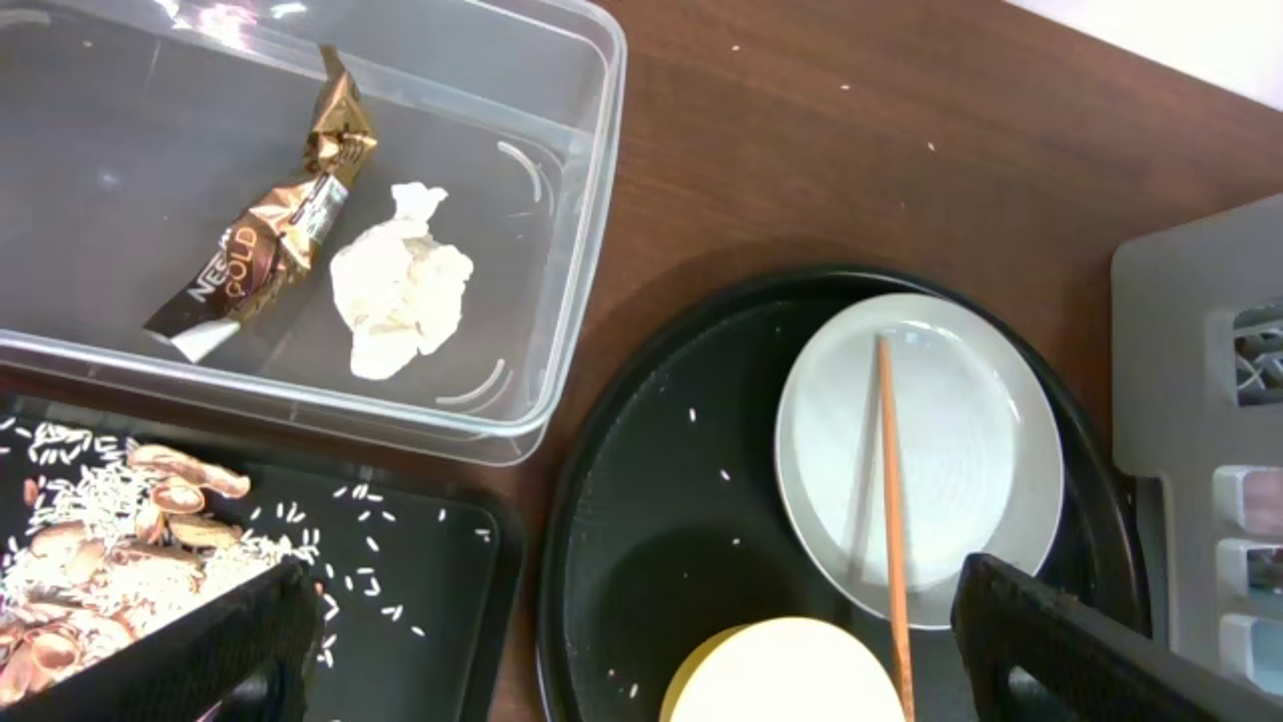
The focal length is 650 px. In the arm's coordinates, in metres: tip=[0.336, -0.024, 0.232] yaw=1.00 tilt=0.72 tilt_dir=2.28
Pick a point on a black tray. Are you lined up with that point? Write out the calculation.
Black tray: at (652, 580)
Spot straight below the gripper: (520, 536)
Gap right in the picture ~ 0.068 m
Gap up in the picture ~ -0.023 m
Picture right, in the arm's axes = (cos(yaw), sin(yaw)) = (cos(1.00), sin(1.00)) = (0.540, 0.841)
Picture up, in the arm's axes = (-sin(yaw), cos(yaw)) = (-0.841, 0.540)
Move = gap right * picture right + gap up * picture up = 0.068 * (0.540, 0.841) + (-0.023) * (-0.841, 0.540) = (0.056, 0.045) m
Goal = tip + move = (0.336, -0.024) + (0.056, 0.045) = (0.392, 0.021) m
Distance to move = sqrt(0.056**2 + 0.045**2) = 0.072 m
Lined up (within 0.02 m)? 0.072 >= 0.02, so no
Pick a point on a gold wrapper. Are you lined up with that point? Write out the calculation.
Gold wrapper: at (269, 241)
Spot straight below the gripper: (520, 536)
Gap right in the picture ~ -0.121 m
Gap up in the picture ~ 0.130 m
Picture right, in the arm's axes = (cos(yaw), sin(yaw)) = (cos(1.00), sin(1.00)) = (0.540, 0.841)
Picture up, in the arm's axes = (-sin(yaw), cos(yaw)) = (-0.841, 0.540)
Move = gap right * picture right + gap up * picture up = -0.121 * (0.540, 0.841) + 0.130 * (-0.841, 0.540) = (-0.175, -0.032) m
Goal = tip + move = (0.336, -0.024) + (-0.175, -0.032) = (0.161, -0.056) m
Distance to move = sqrt((-0.175)**2 + (-0.032)**2) = 0.178 m
Lined up (within 0.02 m)? 0.178 >= 0.02, so no
